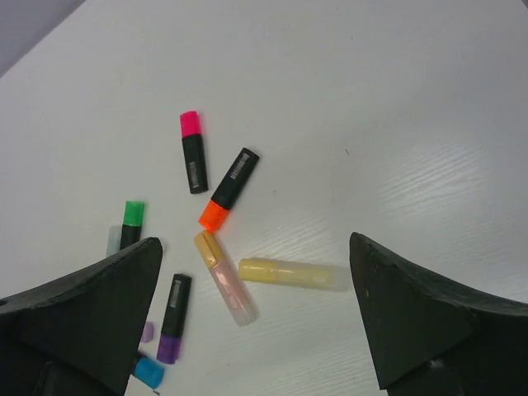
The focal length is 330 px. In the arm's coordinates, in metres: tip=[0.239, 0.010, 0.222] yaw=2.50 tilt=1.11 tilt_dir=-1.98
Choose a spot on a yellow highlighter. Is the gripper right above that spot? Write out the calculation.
Yellow highlighter: at (253, 270)
Where the gripper would land: (346, 252)
Error right in the image ≈ -0.097 m
Error up in the image ≈ -0.017 m
Image right, in the arm's axes = (cos(yaw), sin(yaw)) = (cos(2.50), sin(2.50)) = (-0.801, 0.598)
Image up, in the arm's axes = (-sin(yaw), cos(yaw)) = (-0.598, -0.801)
Move = error right × image right + error up × image up = -0.097 × (-0.801, 0.598) + (-0.017) × (-0.598, -0.801) = (0.088, -0.044) m
Goal = tip + move = (0.239, 0.010) + (0.088, -0.044) = (0.327, -0.034) m
Length of the move = √(0.088² + (-0.044)²) = 0.098 m
Lined up (within 0.02 m)? 0.098 ≥ 0.02, so no
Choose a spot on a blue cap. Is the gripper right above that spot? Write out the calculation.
Blue cap: at (149, 373)
Where the gripper would land: (346, 252)
Error right in the image ≈ -0.244 m
Error up in the image ≈ -0.141 m
Image right, in the arm's axes = (cos(yaw), sin(yaw)) = (cos(2.50), sin(2.50)) = (-0.801, 0.598)
Image up, in the arm's axes = (-sin(yaw), cos(yaw)) = (-0.598, -0.801)
Move = error right × image right + error up × image up = -0.244 × (-0.801, 0.598) + (-0.141) × (-0.598, -0.801) = (0.280, -0.033) m
Goal = tip + move = (0.239, 0.010) + (0.280, -0.033) = (0.519, -0.023) m
Length of the move = √(0.280² + (-0.033)²) = 0.282 m
Lined up (within 0.02 m)? 0.282 ≥ 0.02, so no
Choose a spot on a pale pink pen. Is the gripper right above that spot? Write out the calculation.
Pale pink pen: at (226, 278)
Where the gripper would land: (346, 252)
Error right in the image ≈ -0.134 m
Error up in the image ≈ -0.026 m
Image right, in the arm's axes = (cos(yaw), sin(yaw)) = (cos(2.50), sin(2.50)) = (-0.801, 0.598)
Image up, in the arm's axes = (-sin(yaw), cos(yaw)) = (-0.598, -0.801)
Move = error right × image right + error up × image up = -0.134 × (-0.801, 0.598) + (-0.026) × (-0.598, -0.801) = (0.123, -0.059) m
Goal = tip + move = (0.239, 0.010) + (0.123, -0.059) = (0.362, -0.049) m
Length of the move = √(0.123² + (-0.059)²) = 0.136 m
Lined up (within 0.02 m)? 0.136 ≥ 0.02, so no
